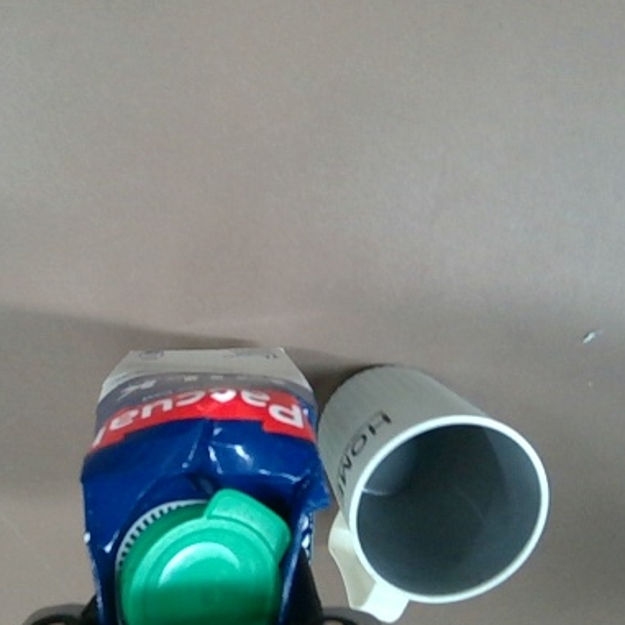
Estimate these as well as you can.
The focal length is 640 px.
1. Please report the distance between the lens and the cup.
322 mm
2. The cup: how wide?
80 mm
